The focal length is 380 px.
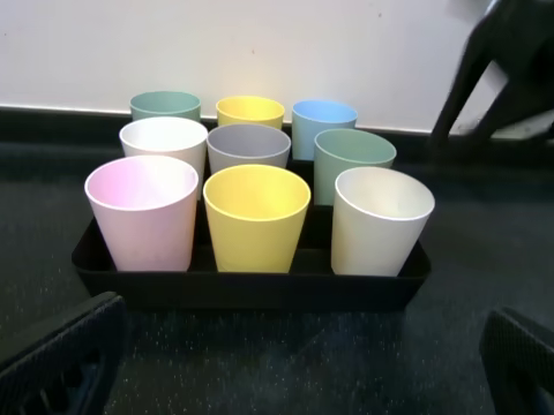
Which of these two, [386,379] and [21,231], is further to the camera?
[21,231]

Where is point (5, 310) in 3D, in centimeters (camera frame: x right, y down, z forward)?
(-19.4, 7.4, 26.9)

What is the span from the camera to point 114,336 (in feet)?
0.312

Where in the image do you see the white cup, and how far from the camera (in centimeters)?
[382,219], 24.6 centimeters

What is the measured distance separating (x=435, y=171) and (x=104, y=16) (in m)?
0.457

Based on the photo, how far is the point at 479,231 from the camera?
402 millimetres

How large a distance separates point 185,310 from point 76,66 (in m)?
0.344

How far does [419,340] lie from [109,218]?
23.4 centimetres

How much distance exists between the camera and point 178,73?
45.5 cm

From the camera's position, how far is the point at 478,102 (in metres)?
0.485

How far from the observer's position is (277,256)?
10.25 inches

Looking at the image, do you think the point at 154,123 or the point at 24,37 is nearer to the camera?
the point at 154,123

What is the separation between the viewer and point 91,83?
18.17 inches

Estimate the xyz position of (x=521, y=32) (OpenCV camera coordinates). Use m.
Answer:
(0.128, -0.092, 0.192)

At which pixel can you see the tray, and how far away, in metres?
(247, 286), 0.267 metres

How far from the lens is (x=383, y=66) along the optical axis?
0.455 meters

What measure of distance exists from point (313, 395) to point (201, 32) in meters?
0.391

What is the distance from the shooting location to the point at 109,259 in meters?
0.302

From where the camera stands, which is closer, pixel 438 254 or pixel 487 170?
pixel 438 254
